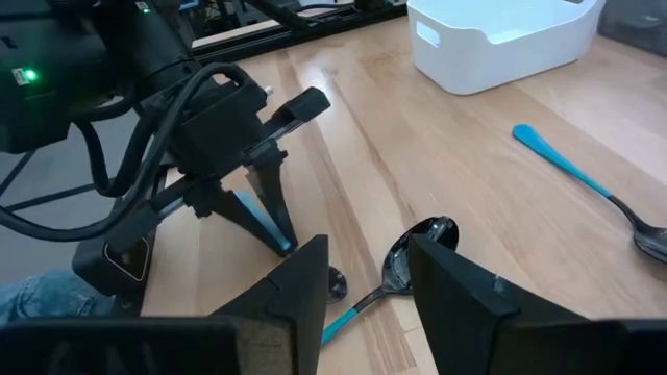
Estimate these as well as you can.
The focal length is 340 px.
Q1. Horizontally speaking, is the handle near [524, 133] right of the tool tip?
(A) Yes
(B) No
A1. (A) Yes

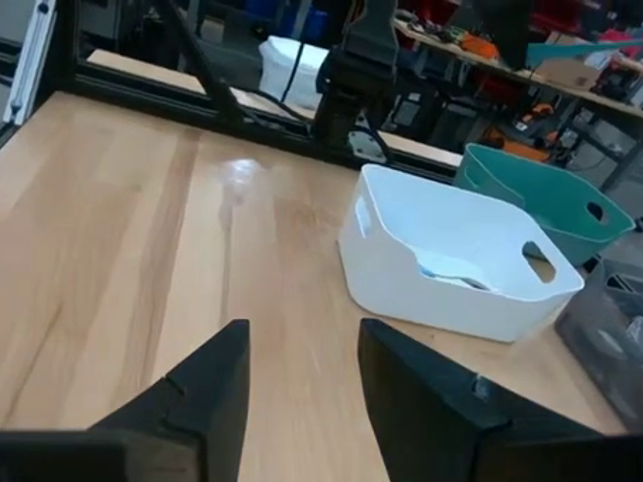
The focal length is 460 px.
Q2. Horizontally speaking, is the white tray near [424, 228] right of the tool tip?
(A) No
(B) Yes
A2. (B) Yes

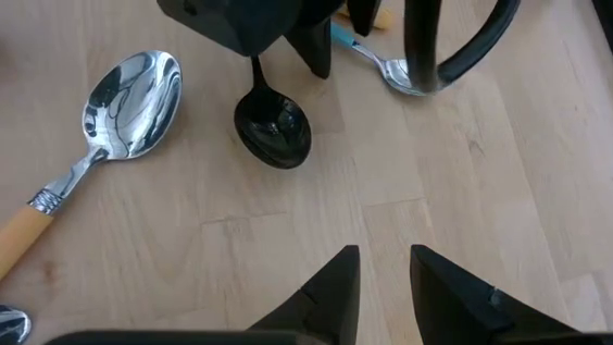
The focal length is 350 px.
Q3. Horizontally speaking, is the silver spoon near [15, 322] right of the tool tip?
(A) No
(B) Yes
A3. (A) No

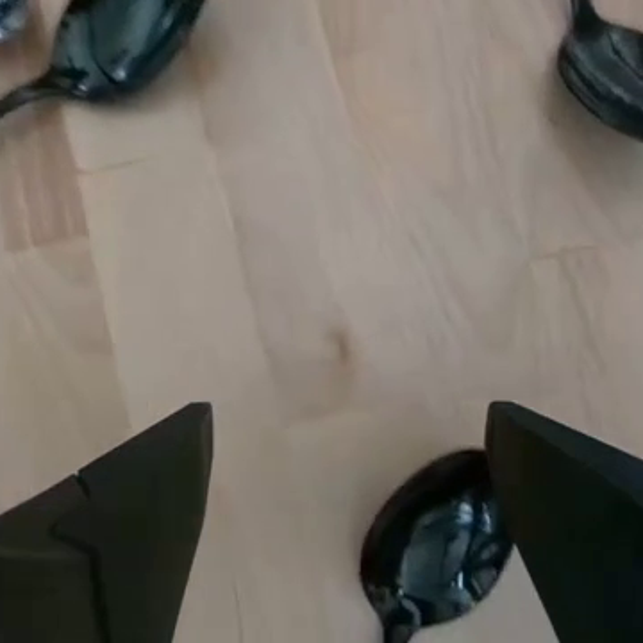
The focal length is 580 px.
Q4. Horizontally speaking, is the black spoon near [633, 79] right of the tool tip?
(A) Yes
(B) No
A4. (A) Yes

